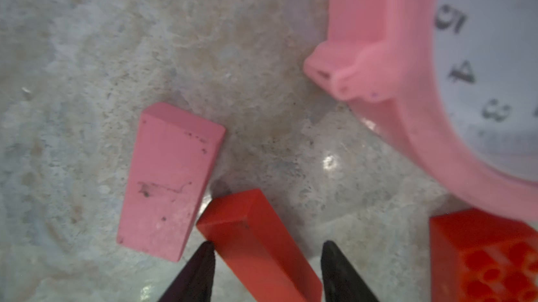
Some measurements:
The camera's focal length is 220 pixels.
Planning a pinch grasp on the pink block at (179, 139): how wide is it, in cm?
3.0 cm.

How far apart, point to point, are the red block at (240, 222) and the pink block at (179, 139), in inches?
1.4 in.

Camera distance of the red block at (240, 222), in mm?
82 mm.

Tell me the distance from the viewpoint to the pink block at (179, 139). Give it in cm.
7.9 cm.

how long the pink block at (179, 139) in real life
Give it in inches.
2.5 in.

